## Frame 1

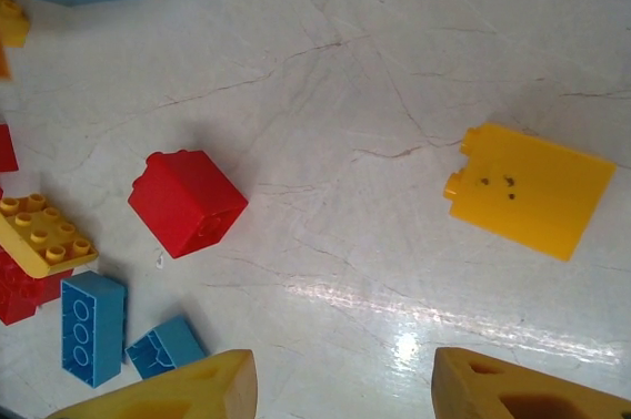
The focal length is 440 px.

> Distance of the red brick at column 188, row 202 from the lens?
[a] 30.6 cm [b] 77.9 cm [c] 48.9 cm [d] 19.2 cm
[d] 19.2 cm
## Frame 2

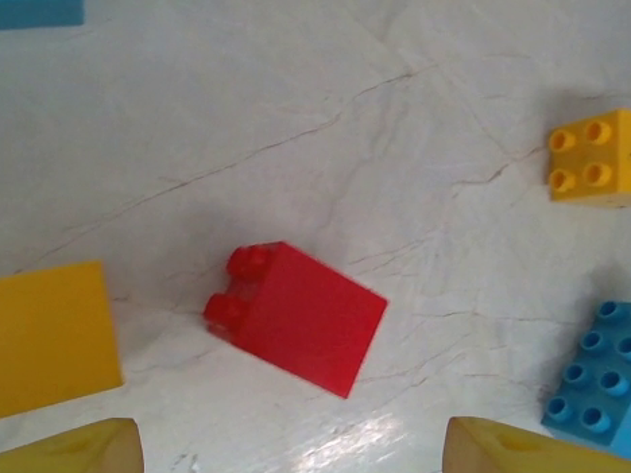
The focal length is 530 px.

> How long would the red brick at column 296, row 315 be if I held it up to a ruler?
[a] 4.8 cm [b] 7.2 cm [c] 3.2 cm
[a] 4.8 cm
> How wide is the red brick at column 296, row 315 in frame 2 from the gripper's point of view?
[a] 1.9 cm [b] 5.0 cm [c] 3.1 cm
[c] 3.1 cm
